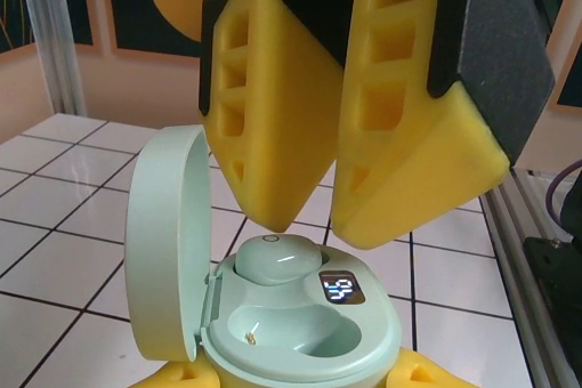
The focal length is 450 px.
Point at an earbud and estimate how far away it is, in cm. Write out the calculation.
Position in the image: (271, 260)
Endpoints: (235, 260), (322, 260)
Size in pixels = 322 - 235 = 87 px
True size ≈ 2.1 cm
Distance from the camera = focal length · true size / size in pixels = 450 · 2.1 / 87 = 10.9 cm
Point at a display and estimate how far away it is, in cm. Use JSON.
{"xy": [341, 288], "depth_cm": 9.9}
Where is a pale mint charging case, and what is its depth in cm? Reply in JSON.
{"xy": [304, 360], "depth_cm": 7.7}
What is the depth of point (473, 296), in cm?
46.8
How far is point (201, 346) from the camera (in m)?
0.086
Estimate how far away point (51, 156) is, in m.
0.641
